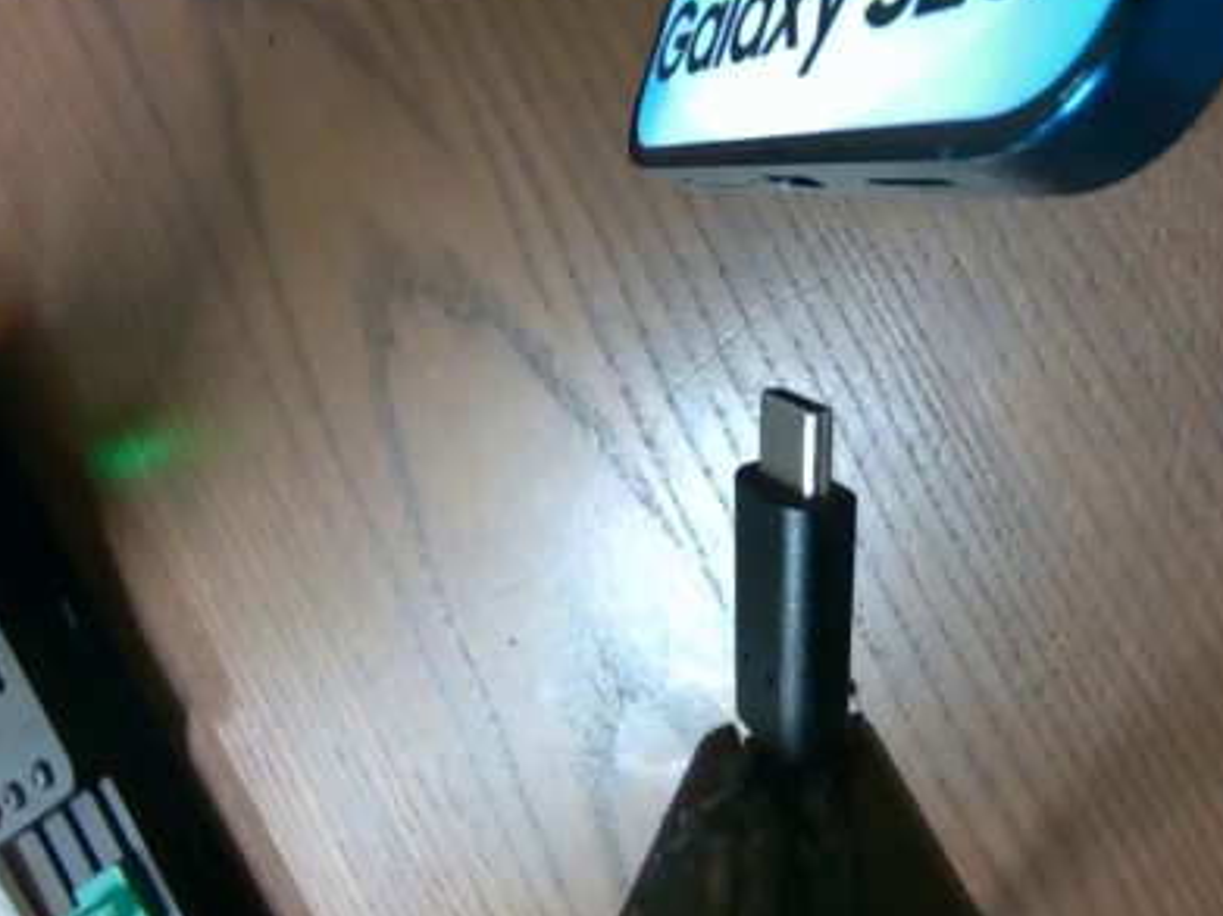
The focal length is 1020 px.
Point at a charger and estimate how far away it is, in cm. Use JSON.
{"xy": [792, 595], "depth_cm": 8.6}
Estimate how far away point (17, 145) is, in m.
0.296
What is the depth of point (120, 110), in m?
0.274
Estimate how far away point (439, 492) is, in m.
0.250
